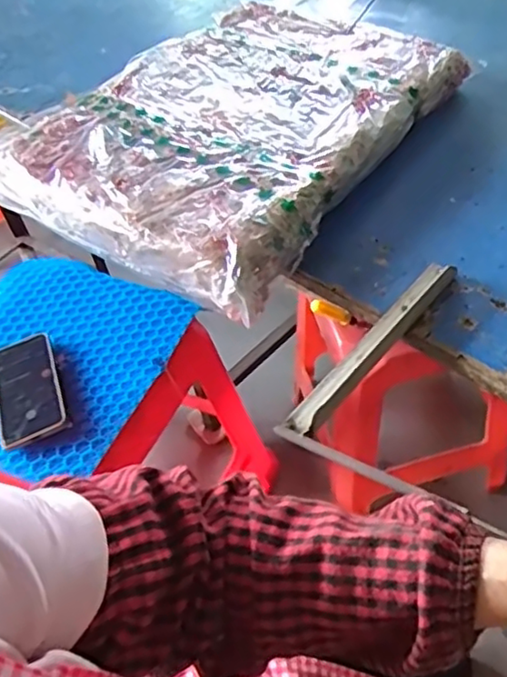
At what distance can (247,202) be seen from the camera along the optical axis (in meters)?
0.599

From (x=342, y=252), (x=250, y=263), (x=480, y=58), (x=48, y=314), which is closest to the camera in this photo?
(x=250, y=263)

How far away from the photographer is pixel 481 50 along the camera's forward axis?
0.854m

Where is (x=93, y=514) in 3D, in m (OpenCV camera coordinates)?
(-0.071, 0.078, 0.295)

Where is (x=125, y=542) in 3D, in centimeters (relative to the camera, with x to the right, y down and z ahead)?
(-5.8, 9.2, 30.0)

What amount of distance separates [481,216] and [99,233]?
398 millimetres

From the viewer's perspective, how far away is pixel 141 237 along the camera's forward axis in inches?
23.61

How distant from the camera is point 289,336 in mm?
1397

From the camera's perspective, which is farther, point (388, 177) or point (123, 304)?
point (123, 304)

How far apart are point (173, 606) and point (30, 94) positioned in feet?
2.838

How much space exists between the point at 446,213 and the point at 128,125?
37.2 centimetres

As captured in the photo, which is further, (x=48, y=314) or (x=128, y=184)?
(x=48, y=314)

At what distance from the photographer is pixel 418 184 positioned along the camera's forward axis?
69.8 cm

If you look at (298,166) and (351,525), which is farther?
(298,166)

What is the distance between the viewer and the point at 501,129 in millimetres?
753

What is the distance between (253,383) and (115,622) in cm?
109.5

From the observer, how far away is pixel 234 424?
1172 millimetres

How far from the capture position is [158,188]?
0.628 meters

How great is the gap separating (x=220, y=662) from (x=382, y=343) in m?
0.270

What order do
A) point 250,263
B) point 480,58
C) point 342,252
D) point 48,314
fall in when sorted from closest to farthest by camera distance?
point 250,263 → point 342,252 → point 480,58 → point 48,314

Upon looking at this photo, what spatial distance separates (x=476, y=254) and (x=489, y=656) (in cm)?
75.9

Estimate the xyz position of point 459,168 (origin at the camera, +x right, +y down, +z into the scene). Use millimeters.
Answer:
(241, -200, 707)

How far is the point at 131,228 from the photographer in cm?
60.5
